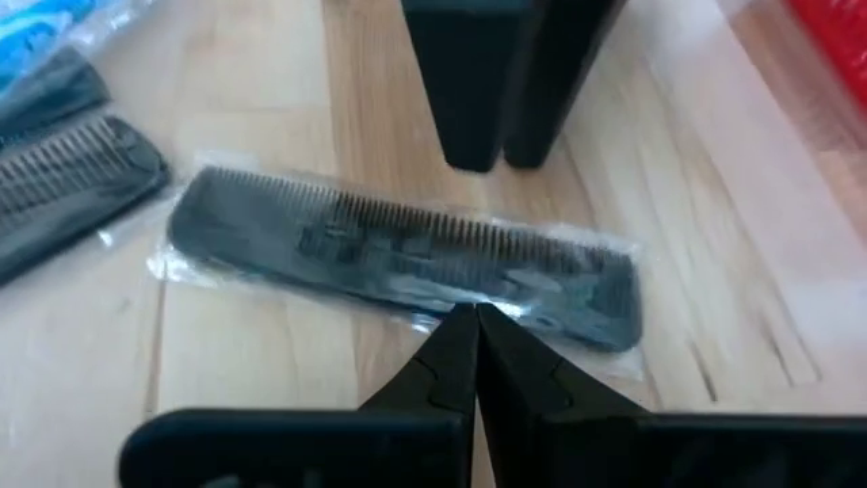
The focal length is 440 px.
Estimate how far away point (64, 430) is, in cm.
8.9
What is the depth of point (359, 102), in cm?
13.9
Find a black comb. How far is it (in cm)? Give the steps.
Location: (405, 258)
Edges: (177, 204), (639, 304)
Size in pixels = √((639 − 177)² + (304 − 204)²) = 473 px
Real size ≈ 12.8 cm
Distance from the camera = focal length × real size / size in pixels = 440 × 12.8 / 473 = 11.9 cm
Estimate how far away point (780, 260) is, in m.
0.140
